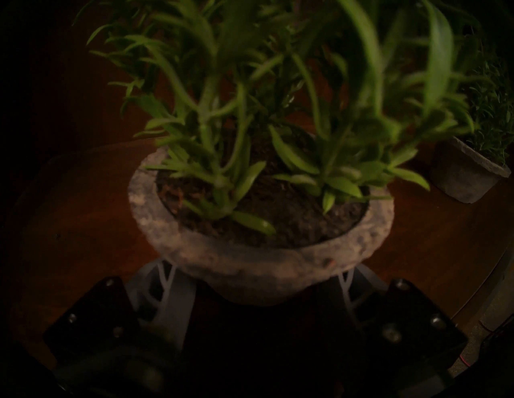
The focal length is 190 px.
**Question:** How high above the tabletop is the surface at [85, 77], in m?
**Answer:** 0.088 m

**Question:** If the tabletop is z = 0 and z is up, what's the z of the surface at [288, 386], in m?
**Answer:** 0.000 m

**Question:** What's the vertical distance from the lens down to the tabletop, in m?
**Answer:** 0.099 m

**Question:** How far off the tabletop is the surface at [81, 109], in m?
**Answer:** 0.052 m

